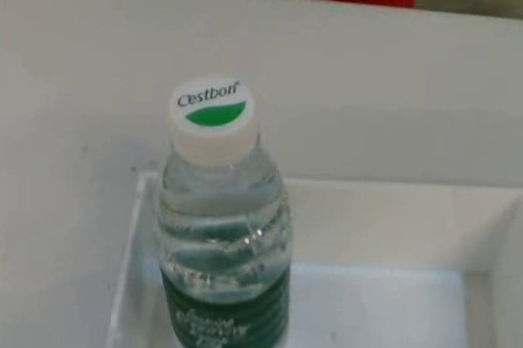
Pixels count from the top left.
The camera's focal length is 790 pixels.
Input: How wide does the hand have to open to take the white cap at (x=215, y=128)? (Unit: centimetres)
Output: 3.0cm
